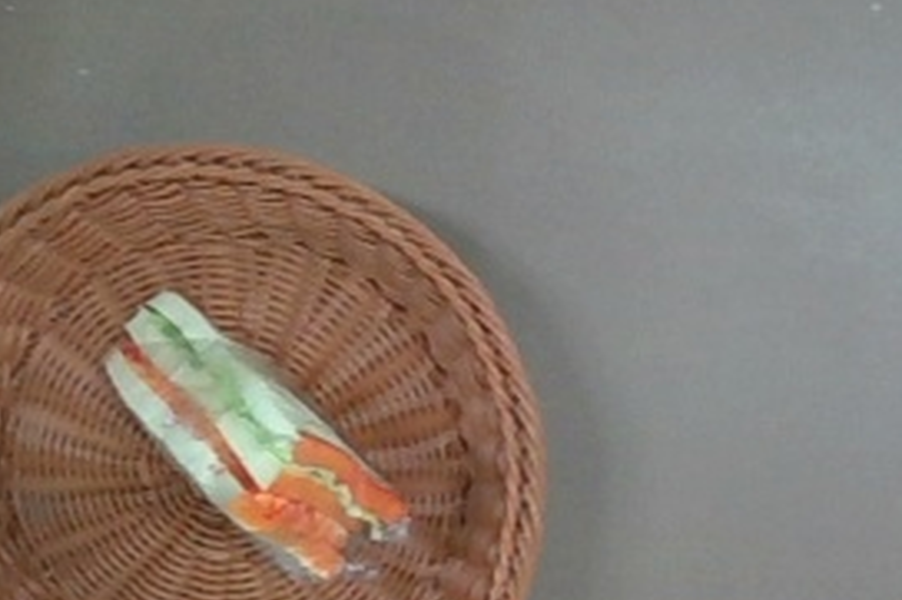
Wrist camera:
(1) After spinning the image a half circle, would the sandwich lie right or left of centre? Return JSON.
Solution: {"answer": "right"}
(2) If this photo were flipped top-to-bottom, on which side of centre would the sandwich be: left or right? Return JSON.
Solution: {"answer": "left"}
